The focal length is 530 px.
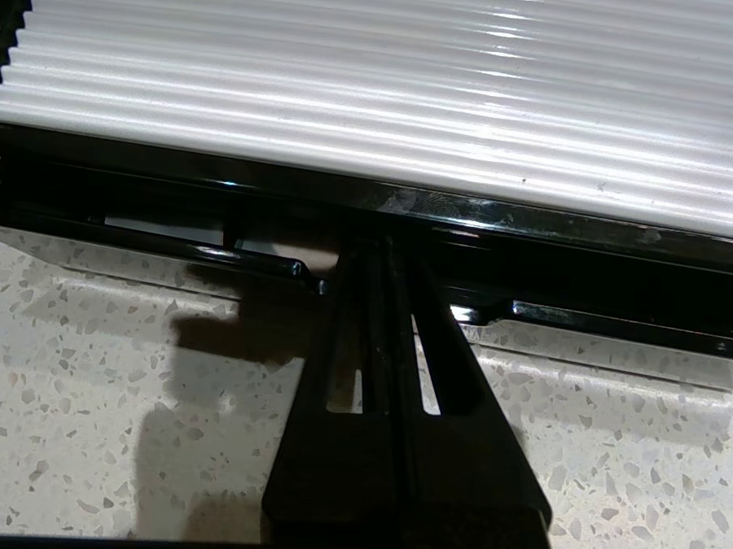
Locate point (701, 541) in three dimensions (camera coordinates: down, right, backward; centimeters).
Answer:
(7.5, 9.4, -15.4)

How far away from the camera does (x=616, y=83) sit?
0.374ft

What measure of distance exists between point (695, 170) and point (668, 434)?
0.089 m

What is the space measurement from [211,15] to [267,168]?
0.040 m

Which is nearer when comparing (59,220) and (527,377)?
(59,220)

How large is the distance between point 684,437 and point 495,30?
12.8 cm

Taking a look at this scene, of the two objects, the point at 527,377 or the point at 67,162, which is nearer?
the point at 67,162

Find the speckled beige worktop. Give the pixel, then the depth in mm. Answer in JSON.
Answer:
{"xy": [18, 401], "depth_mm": 159}

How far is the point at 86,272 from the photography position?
0.550 ft

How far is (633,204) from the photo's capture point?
0.107m

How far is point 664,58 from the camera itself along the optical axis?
11.6 centimetres

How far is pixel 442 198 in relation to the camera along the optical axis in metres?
0.106

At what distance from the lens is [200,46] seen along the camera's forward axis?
0.374ft

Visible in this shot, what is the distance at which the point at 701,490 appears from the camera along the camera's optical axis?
157 millimetres

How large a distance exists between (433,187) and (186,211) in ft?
0.189

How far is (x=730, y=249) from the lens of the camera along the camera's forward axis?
10.5 cm

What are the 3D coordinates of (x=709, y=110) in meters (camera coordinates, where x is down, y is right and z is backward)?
(-0.034, 0.070, -0.113)
